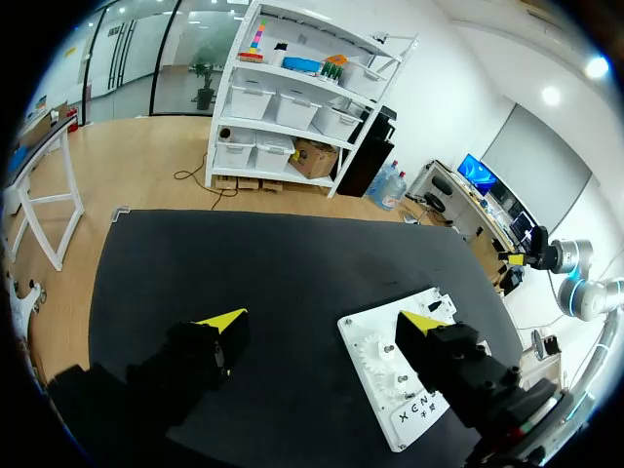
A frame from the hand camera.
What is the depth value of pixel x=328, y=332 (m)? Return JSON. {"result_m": 0.27}
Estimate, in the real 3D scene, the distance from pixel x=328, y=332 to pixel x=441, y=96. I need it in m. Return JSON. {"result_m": 2.61}
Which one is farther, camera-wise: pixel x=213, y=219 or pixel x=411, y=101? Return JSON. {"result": "pixel x=411, y=101"}
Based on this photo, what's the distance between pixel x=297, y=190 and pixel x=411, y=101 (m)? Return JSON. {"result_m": 1.57}
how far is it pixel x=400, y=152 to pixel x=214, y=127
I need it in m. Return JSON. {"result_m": 2.02}
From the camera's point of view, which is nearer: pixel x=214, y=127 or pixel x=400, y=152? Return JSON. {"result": "pixel x=214, y=127"}
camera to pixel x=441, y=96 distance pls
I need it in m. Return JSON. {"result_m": 1.63}
